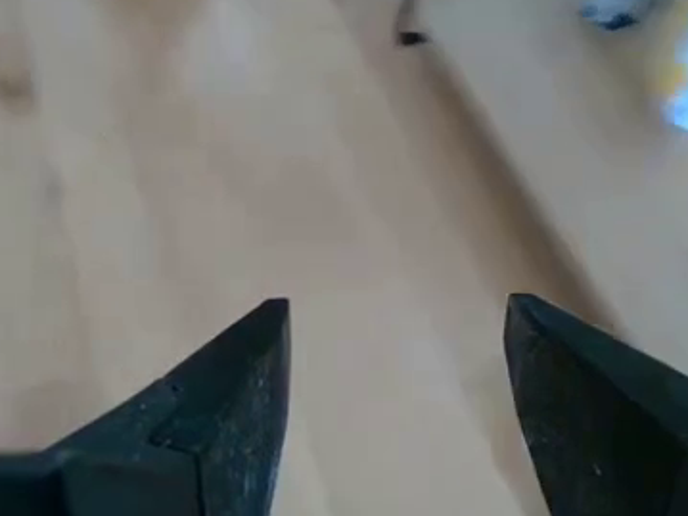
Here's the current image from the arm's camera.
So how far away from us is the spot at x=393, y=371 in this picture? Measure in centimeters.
36.5 cm
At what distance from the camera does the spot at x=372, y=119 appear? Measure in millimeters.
451 mm
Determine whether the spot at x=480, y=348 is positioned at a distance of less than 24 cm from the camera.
nope
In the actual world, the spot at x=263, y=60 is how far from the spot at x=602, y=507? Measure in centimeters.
43.7 cm
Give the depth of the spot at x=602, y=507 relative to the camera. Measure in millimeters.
79 mm
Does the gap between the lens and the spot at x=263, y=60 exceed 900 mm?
nope
